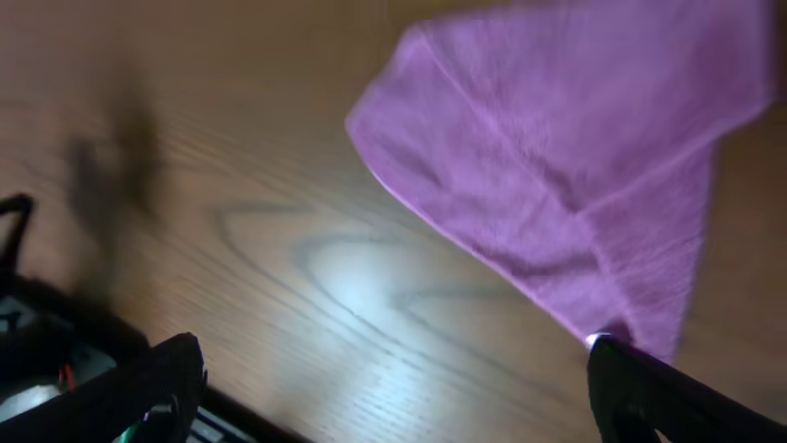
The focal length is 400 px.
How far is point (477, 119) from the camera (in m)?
0.287
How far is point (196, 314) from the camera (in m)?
0.388
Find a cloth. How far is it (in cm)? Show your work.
Location: (566, 160)
Edges: (391, 60), (708, 183)
Span in the image = sqrt((708 - 391)**2 + (183 - 60)**2) = 340 px
Physical span ~ 22.8 cm
Depth = focal length * physical span / span in the image = 400 * 22.8 / 340 = 26.8 cm
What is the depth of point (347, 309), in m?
0.331
